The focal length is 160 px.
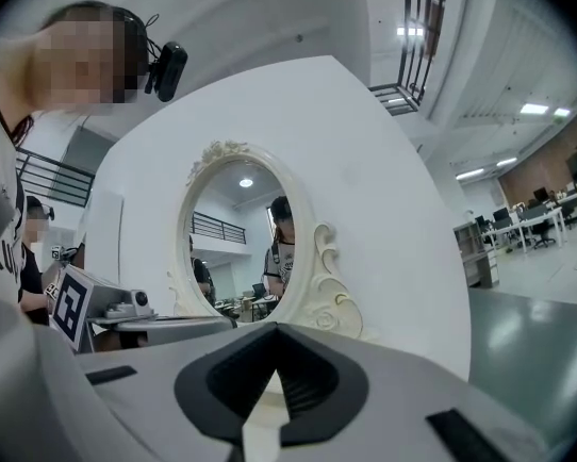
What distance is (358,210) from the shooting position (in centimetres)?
39.1

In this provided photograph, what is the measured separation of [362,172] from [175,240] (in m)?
0.662

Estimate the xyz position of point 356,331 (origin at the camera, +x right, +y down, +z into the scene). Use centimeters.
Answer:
(15.9, 23.0, 32.0)

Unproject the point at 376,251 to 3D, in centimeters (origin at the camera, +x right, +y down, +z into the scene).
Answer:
(21.1, 4.8, 36.1)

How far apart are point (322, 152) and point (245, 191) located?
270 mm

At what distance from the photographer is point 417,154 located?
0.368 m

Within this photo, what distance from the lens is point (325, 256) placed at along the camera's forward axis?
1.206 feet

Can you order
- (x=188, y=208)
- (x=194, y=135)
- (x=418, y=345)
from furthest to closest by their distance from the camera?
1. (x=194, y=135)
2. (x=188, y=208)
3. (x=418, y=345)

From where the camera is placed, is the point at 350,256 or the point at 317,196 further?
the point at 317,196

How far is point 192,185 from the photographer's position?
551 millimetres

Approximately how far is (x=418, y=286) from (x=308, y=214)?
12.74 inches

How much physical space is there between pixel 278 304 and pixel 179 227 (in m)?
0.469

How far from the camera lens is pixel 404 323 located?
1.006 feet

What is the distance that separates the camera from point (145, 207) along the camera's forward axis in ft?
2.379

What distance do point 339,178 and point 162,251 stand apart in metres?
0.750

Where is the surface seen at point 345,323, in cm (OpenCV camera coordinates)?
(13.5, 21.3, 33.2)

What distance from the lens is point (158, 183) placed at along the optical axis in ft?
2.339

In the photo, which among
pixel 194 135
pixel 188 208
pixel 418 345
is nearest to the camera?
pixel 418 345

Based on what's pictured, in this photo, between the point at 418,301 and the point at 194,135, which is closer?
the point at 418,301

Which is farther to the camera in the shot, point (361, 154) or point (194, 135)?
point (194, 135)

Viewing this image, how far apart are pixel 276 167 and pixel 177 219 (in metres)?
0.425

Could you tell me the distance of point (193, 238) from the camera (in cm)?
57.3

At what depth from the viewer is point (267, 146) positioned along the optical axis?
1.671 ft
